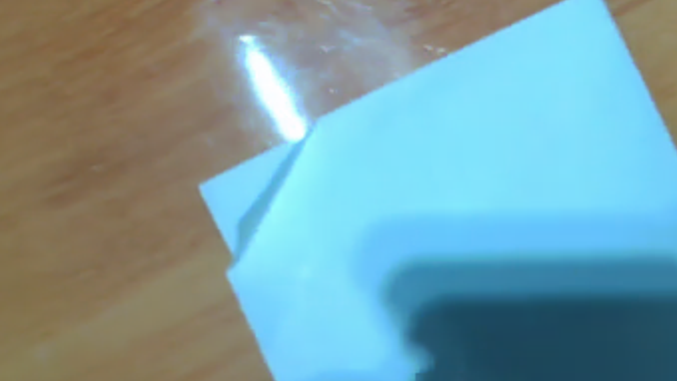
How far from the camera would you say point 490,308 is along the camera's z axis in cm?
30.1

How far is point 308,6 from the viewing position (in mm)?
303

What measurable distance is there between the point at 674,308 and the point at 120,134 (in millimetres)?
193

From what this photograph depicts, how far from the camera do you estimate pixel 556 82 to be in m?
0.30

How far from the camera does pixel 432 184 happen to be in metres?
0.30

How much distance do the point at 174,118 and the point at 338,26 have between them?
0.06 m

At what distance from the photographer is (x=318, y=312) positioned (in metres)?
0.30

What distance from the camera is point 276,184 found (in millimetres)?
303

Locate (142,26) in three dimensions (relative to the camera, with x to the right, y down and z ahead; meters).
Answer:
(-0.066, -0.055, 0.304)

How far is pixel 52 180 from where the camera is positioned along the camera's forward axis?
12.02 inches

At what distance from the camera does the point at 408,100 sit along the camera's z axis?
0.30 meters

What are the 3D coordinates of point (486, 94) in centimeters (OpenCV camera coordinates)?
(4.9, -3.2, 30.0)

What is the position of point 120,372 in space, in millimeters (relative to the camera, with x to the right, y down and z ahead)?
(-74, 62, 305)

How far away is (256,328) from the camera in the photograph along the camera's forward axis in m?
0.30

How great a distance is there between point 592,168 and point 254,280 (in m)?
0.12

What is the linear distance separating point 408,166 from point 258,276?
0.204ft

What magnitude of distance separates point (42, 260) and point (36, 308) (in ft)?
0.05

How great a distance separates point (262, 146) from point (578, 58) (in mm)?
108
